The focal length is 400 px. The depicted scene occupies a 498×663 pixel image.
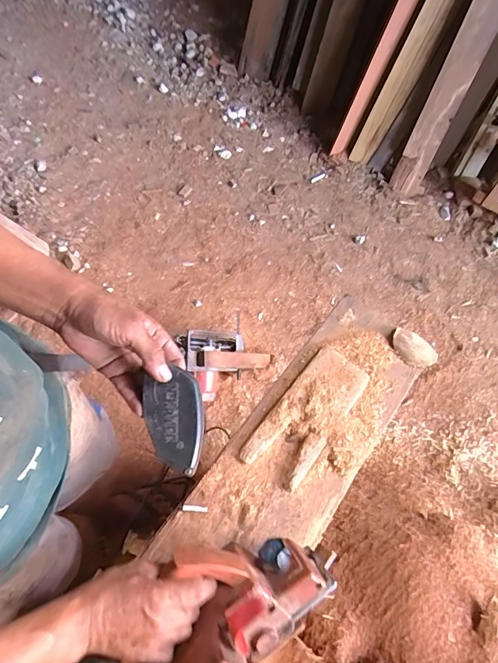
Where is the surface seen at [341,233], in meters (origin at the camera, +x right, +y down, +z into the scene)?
(0.407, -0.431, 1.780)

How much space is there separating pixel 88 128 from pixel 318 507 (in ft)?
6.996

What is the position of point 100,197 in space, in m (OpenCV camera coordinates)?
(-0.670, -0.601, 1.815)

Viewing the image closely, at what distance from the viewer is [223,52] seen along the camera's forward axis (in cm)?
230.2

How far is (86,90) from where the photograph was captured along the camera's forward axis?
2.211 metres

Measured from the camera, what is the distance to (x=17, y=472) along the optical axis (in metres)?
0.399

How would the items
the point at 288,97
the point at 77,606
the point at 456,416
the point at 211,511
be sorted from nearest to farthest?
the point at 77,606 → the point at 211,511 → the point at 456,416 → the point at 288,97

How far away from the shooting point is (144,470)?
1.261m

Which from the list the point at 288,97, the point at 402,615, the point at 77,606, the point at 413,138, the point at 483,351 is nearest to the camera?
the point at 77,606

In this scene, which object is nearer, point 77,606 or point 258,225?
point 77,606

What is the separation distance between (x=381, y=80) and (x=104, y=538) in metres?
1.910

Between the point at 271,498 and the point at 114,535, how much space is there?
29.60 inches

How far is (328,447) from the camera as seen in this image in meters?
0.684

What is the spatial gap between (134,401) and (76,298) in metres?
0.122

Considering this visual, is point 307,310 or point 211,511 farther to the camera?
point 307,310

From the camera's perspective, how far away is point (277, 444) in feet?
2.284

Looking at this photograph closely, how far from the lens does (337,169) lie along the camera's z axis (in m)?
1.953

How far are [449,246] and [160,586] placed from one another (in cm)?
174.8

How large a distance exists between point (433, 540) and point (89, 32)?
2900 mm

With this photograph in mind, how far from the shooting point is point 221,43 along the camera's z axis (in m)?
2.313

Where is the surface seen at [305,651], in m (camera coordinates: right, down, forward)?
(0.104, 0.586, 0.738)

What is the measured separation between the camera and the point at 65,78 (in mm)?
2203

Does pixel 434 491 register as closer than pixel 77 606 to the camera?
No
